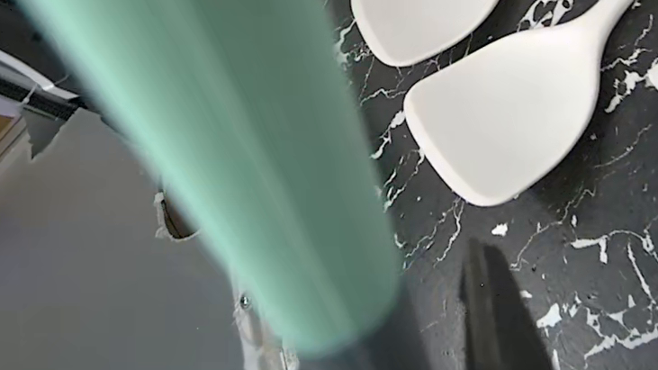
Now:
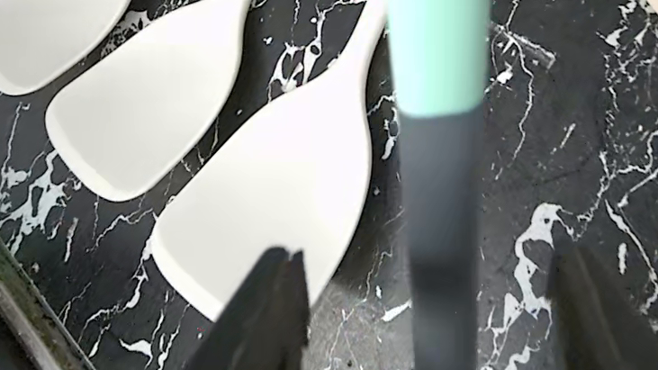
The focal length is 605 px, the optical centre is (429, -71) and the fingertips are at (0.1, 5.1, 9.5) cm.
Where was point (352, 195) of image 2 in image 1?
[567, 131]
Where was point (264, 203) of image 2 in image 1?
[488, 113]
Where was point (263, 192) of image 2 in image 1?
[489, 104]
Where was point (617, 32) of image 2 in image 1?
out of view
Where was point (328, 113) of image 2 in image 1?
[560, 57]
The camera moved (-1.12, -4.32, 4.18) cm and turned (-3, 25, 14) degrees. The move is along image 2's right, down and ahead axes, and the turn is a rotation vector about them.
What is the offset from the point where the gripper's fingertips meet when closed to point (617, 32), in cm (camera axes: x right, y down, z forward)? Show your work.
Same point in image 1: out of view, so can't triangulate
Depth by eye ≈ 29.2 cm
Right of the camera ≈ 9.1 cm
Down from the camera ≈ 4.7 cm
From the fingertips = (right, down, depth) − fingertips = (9.1, 4.7, 29.2) − (0.1, 5.1, 9.5) = (9.0, -0.4, 19.7) cm
Between the fingers? no
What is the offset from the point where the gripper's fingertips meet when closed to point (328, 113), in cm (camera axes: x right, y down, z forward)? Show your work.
Same point in image 1: (560, 57)
Lens distortion: small
Without the rotation = (560, 57) rotated by (3, -25, -14) degrees = (318, 21)
Parallax in y = 21 − 113 = -92 px
Pixels from centre = 21 − (-71) = 92 px
Depth = (focal length × move down − pixels from centre × move ahead) / parallax = (605 × (-4.32) − 92 × 4.18) / (-92) = (-2613.6 − 384.56) / (-92) = -2998.16 / (-92) = 32.6 cm
Right of the camera ≈ -5.4 cm
Down from the camera ≈ 9.3 cm
From the fingertips = (right, down, depth) − fingertips = (-5.4, 9.3, 32.6) − (0.1, 5.1, 9.5) = (-5.5, 4.2, 23.1) cm
Between the fingers? no
